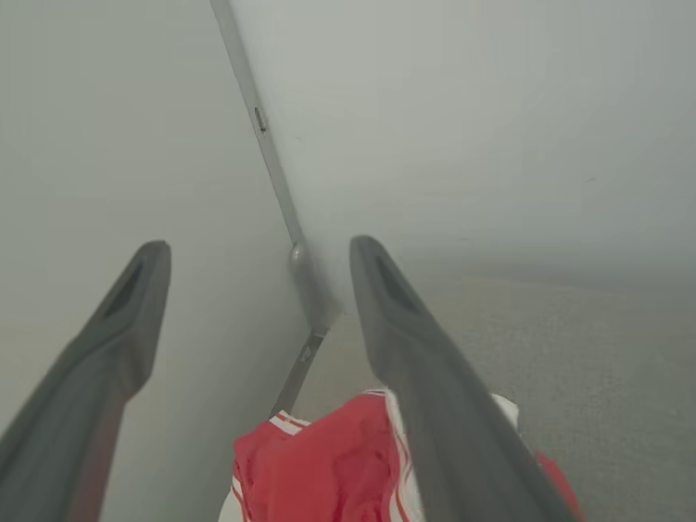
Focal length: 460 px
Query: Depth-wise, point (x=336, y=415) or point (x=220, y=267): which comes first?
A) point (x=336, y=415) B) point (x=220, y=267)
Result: A)
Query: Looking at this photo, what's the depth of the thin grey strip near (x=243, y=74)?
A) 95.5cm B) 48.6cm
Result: B)
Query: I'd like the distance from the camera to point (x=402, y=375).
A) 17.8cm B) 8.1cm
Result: B)
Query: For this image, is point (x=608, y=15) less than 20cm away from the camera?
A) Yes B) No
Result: B)
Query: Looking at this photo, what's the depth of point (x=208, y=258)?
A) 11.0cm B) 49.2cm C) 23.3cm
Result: B)
